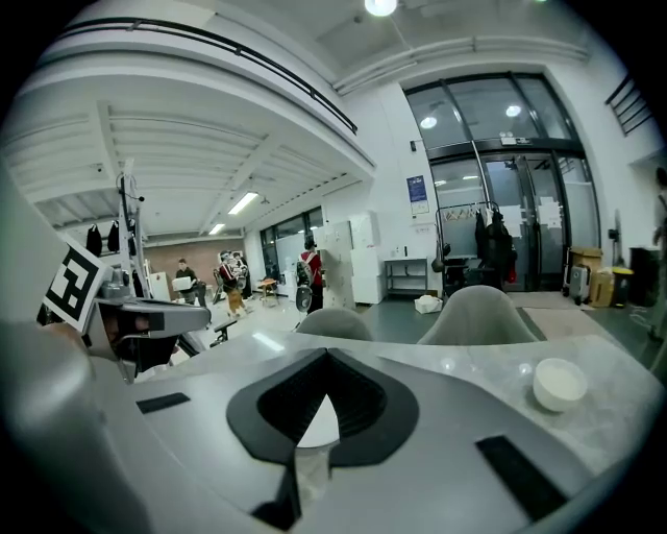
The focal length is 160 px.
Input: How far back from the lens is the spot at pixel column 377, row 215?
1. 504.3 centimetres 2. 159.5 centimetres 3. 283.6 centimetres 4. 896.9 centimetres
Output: 3
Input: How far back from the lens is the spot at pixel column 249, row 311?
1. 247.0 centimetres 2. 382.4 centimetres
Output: 2
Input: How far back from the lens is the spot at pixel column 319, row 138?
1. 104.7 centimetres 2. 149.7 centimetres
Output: 2
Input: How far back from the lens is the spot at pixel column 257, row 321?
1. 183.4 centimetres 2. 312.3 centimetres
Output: 2
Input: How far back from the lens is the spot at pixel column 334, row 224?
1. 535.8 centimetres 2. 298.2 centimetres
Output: 2
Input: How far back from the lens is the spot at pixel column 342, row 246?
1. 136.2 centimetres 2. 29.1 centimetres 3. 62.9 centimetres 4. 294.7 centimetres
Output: 4
